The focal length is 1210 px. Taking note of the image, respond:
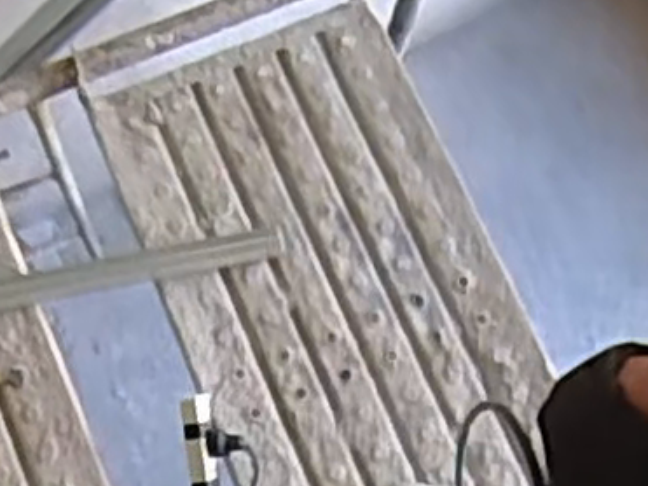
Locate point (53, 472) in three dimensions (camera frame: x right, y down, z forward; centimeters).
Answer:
(-32.0, 27.2, 143.0)

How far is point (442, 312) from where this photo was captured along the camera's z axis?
1559 millimetres

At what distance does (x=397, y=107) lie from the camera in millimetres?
1627

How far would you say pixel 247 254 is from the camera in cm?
153.1

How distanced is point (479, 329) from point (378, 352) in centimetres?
13.3

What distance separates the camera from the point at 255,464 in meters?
1.462

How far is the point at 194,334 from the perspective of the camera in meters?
1.516

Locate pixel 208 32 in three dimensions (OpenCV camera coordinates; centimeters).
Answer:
(-15.6, -28.6, 163.4)

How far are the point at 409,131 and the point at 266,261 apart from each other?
0.266 meters

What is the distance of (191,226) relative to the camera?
5.089 ft

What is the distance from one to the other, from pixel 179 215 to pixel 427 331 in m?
0.345

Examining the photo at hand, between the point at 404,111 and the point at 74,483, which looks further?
the point at 404,111

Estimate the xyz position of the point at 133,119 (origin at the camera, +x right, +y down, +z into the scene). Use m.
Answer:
(-0.253, -0.163, 1.594)

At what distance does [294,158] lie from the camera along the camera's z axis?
160.7 cm

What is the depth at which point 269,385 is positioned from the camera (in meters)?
1.516

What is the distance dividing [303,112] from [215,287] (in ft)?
0.897

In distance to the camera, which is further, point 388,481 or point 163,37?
point 163,37

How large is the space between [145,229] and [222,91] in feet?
0.725

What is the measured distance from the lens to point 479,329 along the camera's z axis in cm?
155.4

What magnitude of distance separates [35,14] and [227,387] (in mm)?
1037

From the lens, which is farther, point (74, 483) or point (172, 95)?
point (172, 95)
